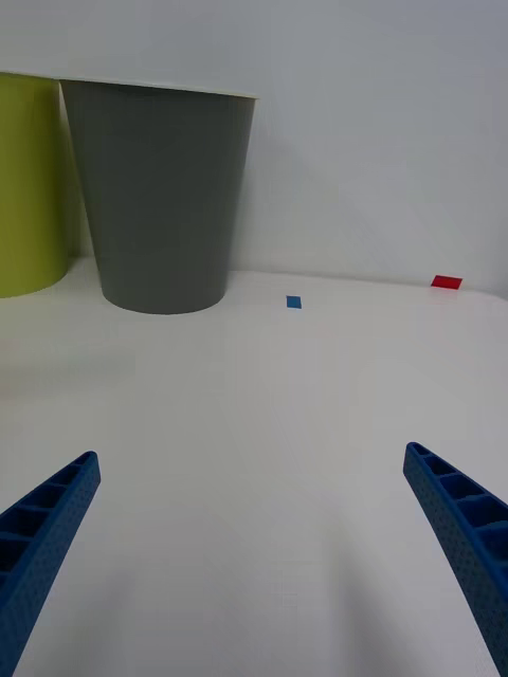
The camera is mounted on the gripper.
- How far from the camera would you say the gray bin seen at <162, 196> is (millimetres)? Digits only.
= 403
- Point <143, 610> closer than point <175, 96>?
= Yes.
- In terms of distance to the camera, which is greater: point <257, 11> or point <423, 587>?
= point <257, 11>
